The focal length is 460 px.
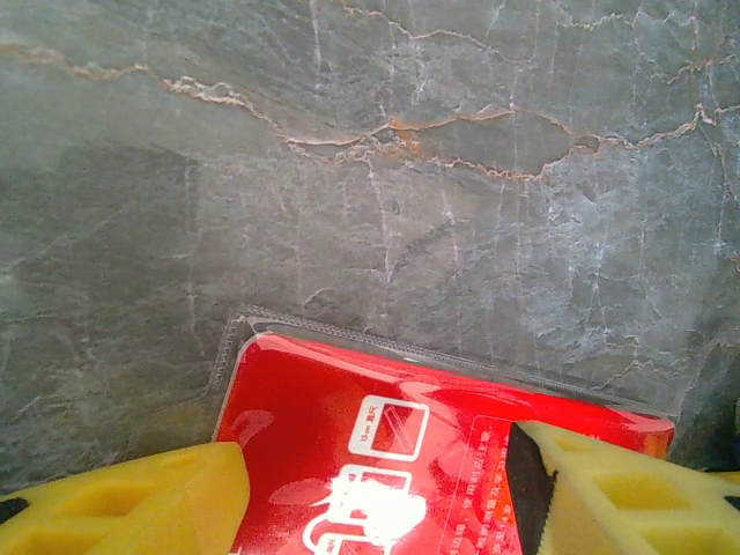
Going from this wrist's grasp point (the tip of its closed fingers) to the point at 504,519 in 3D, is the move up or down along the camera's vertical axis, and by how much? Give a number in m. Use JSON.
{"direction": "down", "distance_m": 0.032}

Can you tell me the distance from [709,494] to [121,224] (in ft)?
0.331

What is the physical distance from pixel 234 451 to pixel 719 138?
0.194 meters

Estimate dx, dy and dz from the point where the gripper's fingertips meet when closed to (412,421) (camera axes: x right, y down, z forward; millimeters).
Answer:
(10, -1, 14)

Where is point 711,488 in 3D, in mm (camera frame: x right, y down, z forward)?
(50, 30, 65)

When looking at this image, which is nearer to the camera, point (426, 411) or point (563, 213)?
point (426, 411)

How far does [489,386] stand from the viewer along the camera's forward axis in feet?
0.391

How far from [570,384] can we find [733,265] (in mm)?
101

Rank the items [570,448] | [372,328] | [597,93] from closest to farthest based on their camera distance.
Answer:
1. [570,448]
2. [372,328]
3. [597,93]

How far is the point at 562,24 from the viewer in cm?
12.1

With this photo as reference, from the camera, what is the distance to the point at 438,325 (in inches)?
4.57

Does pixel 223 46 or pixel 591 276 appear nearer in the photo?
pixel 223 46

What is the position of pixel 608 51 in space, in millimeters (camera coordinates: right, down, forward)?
(71, -66, 131)

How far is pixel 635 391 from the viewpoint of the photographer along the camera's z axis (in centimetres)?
16.4

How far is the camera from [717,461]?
0.664 ft

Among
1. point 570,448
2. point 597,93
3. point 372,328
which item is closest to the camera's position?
point 570,448

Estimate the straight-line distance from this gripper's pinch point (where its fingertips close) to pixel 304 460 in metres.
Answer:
0.015

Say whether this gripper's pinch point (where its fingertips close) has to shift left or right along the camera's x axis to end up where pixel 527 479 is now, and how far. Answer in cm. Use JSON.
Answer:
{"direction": "right", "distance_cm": 2.9}

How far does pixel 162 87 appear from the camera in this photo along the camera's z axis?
80 millimetres

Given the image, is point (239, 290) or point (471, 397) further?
point (471, 397)

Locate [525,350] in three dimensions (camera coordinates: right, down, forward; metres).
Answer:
(0.047, 0.021, 0.133)

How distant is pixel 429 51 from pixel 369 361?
72 millimetres

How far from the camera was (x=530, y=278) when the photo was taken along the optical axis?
0.424 feet

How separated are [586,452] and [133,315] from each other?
0.084 m

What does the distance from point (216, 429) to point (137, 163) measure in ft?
0.174

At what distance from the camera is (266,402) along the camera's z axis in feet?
0.303

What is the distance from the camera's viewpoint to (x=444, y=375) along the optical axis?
11.3 cm
